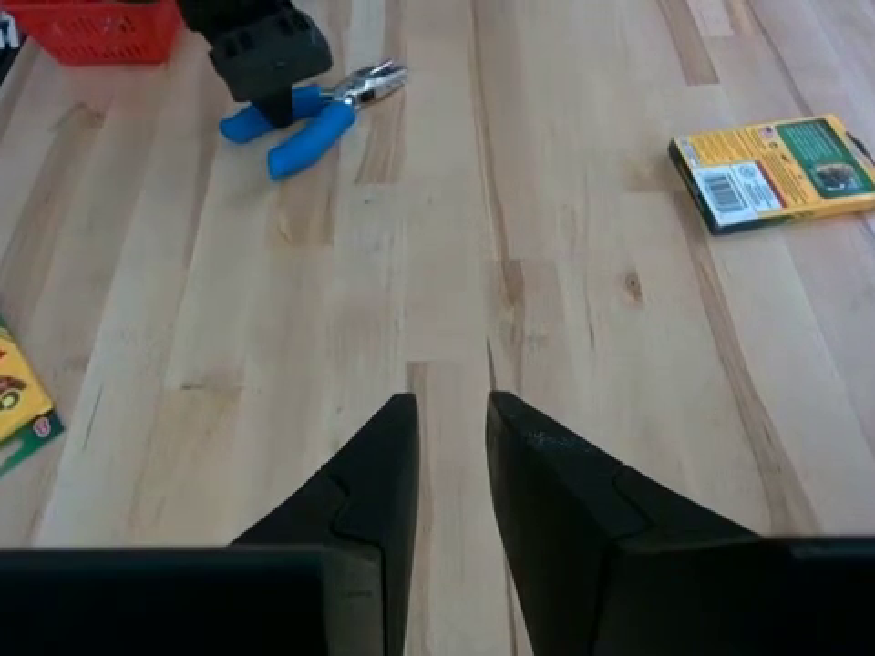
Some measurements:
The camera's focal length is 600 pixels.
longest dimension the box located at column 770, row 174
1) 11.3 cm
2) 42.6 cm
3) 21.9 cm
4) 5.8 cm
1
